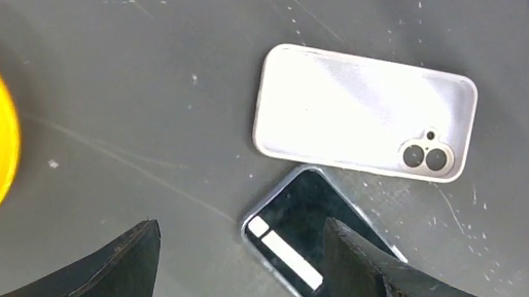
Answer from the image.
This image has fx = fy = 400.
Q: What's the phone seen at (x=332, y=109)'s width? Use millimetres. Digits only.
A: 77
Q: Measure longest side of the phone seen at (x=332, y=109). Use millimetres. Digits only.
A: 158
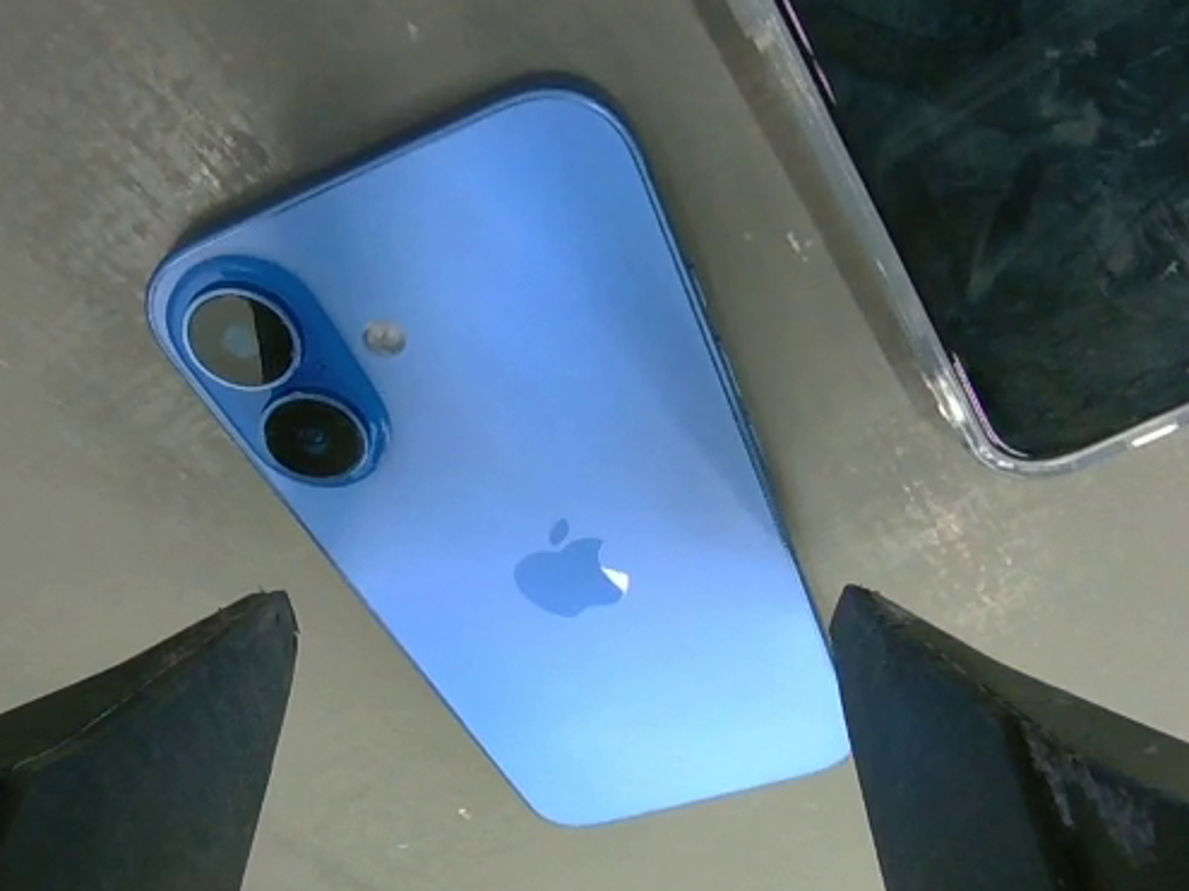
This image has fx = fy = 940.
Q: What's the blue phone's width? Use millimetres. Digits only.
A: 68
